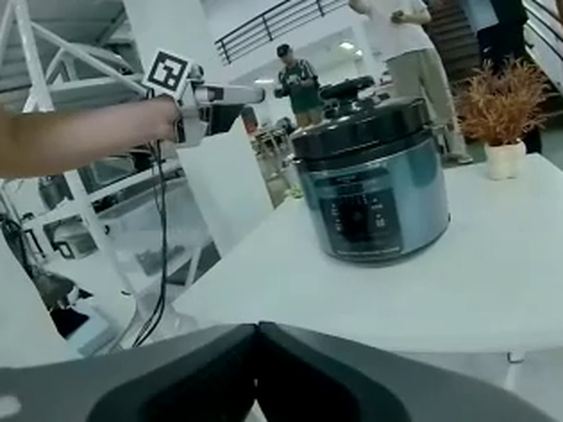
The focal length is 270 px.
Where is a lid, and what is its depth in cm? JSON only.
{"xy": [365, 129], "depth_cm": 34.3}
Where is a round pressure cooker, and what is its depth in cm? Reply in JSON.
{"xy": [370, 174], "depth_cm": 34.5}
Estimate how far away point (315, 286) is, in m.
0.438
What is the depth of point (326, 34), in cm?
580.0
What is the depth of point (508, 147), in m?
0.465
